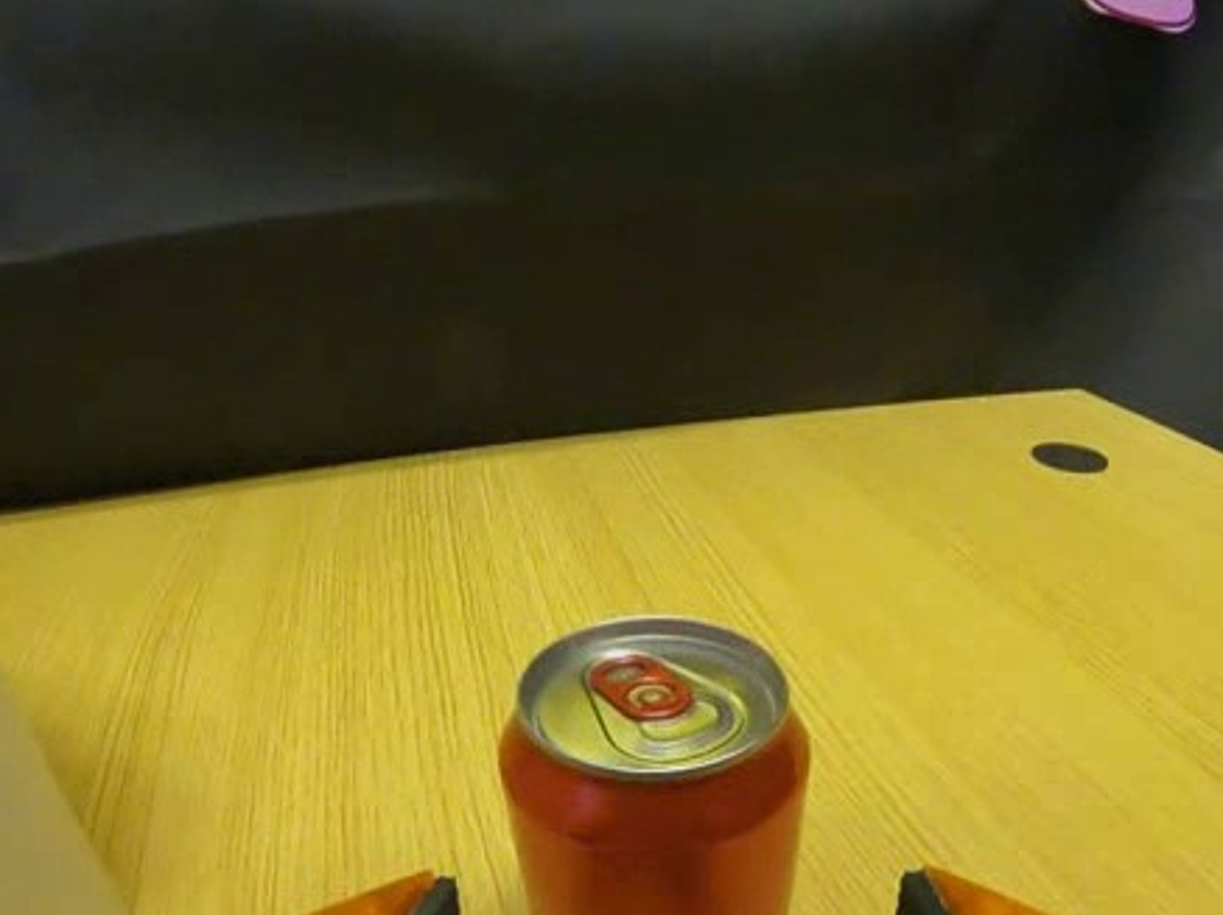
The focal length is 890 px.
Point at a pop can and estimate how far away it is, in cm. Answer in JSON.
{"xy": [653, 829], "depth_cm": 14.9}
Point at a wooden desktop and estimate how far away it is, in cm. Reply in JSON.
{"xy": [1154, 684], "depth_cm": 32.9}
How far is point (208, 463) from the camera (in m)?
0.495
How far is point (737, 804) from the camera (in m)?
0.153
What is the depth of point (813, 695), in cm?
33.1
